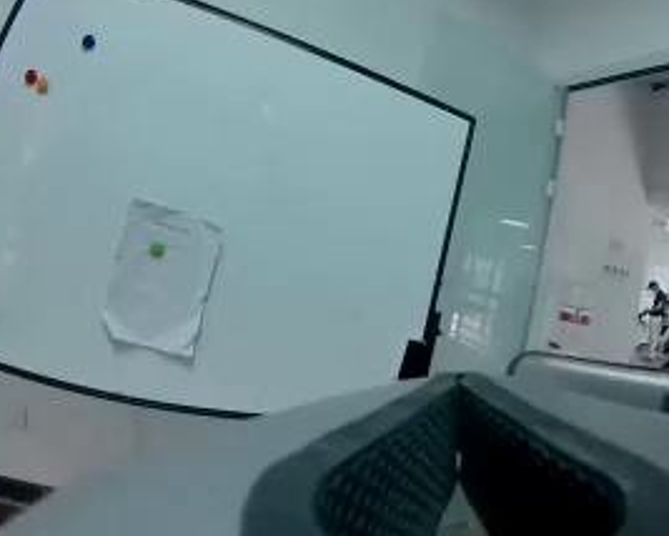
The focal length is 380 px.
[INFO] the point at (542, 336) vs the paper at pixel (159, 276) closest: the paper at pixel (159, 276)
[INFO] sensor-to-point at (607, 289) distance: 1.68 meters
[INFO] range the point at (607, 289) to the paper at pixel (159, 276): 1.99 meters
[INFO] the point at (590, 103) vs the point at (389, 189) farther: the point at (590, 103)
